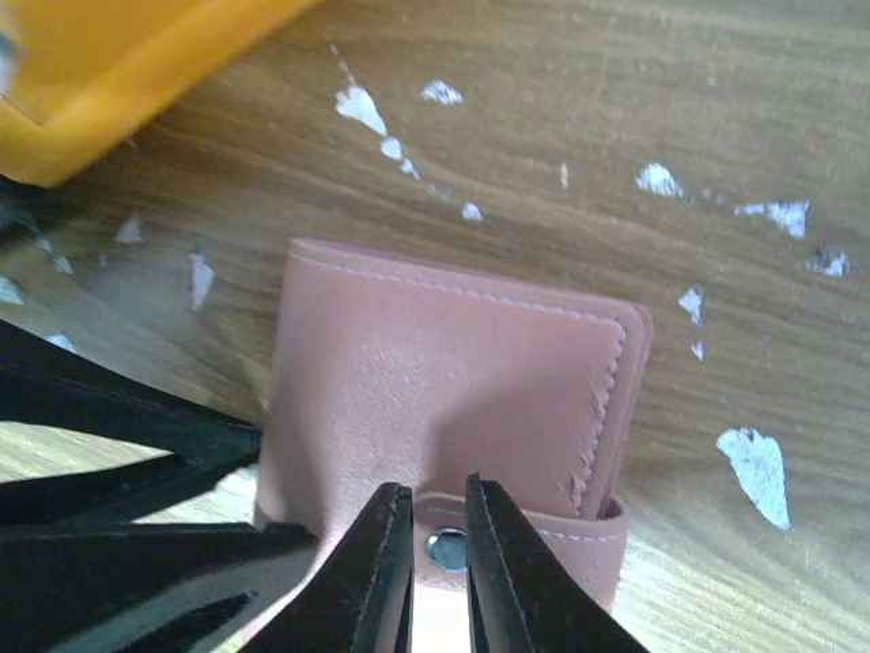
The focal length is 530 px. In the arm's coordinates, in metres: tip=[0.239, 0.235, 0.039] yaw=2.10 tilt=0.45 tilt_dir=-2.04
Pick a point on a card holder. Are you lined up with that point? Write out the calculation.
Card holder: at (424, 374)
Where the gripper would land: (450, 493)
Gap right in the image ≈ -0.005 m
Gap up in the image ≈ 0.024 m
Image right, in the arm's axes = (cos(yaw), sin(yaw)) = (cos(2.10), sin(2.10)) = (-0.505, 0.863)
Image up, in the arm's axes = (-sin(yaw), cos(yaw)) = (-0.863, -0.505)
Move = gap right · image right + gap up · image up = -0.005 · (-0.505, 0.863) + 0.024 · (-0.863, -0.505) = (-0.018, -0.016) m
New position = tip + move = (0.239, 0.235) + (-0.018, -0.016) = (0.221, 0.219) m
Distance to move = √((-0.018)² + (-0.016)²) = 0.024 m
Lined up (within 0.02 m)? 0.024 ≥ 0.02, so no
